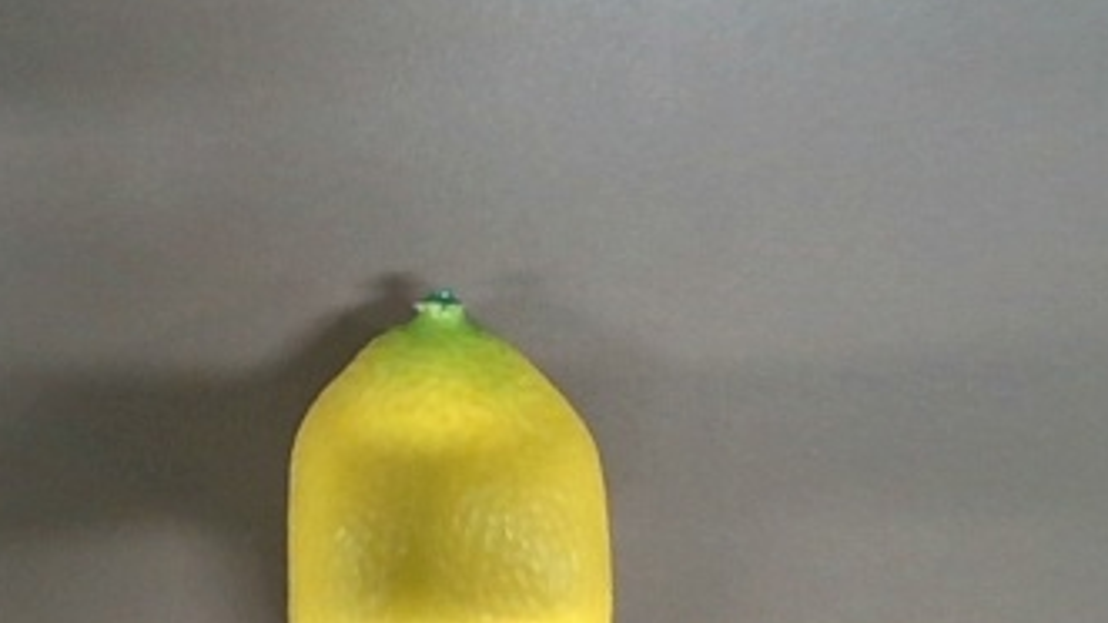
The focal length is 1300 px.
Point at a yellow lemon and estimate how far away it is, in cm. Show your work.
Position in the image: (450, 554)
Edges: (285, 556), (610, 545)
Size in the image = √((610 − 285)² + (556 − 545)²) = 325 px
Actual size ≈ 5.4 cm
Depth = focal length × actual size / size in the image = 1300 × 5.4 / 325 = 21.6 cm
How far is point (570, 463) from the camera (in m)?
0.217
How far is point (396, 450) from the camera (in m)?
0.210
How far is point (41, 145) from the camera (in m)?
0.244
